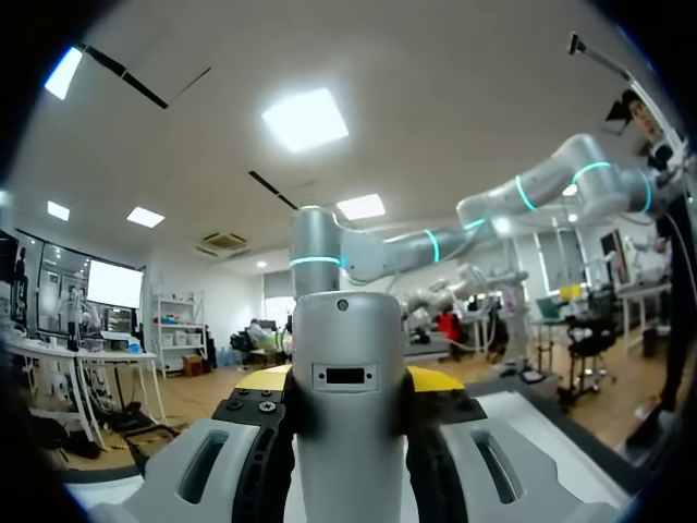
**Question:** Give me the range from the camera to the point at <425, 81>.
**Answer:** 134.0 centimetres

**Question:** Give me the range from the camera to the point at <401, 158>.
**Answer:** 236.4 centimetres

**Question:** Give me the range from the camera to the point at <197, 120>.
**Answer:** 136.0 centimetres

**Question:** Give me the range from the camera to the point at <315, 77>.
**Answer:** 129.0 centimetres

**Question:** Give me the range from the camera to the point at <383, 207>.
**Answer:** 345.8 centimetres

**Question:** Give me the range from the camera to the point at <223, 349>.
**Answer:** 443.5 centimetres

